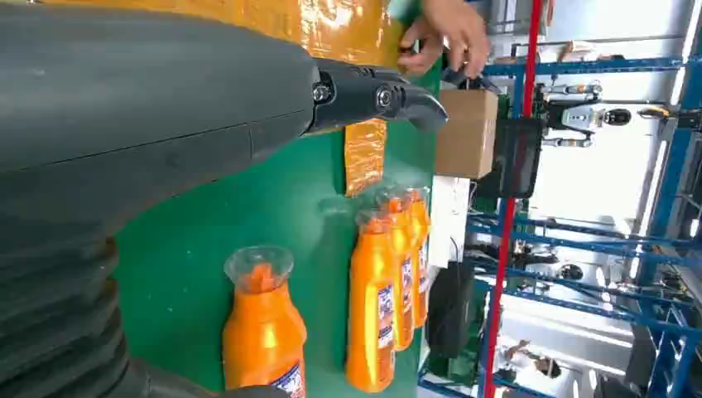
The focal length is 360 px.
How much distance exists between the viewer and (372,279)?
49.3 centimetres

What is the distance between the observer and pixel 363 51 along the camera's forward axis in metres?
0.481

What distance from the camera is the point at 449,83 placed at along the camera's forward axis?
87.0 cm

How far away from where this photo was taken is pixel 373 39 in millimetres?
499

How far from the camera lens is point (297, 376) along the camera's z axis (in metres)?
0.324

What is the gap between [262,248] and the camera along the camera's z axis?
31.7cm

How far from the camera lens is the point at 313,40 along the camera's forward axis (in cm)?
38.9

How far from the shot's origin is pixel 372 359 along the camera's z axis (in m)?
0.503
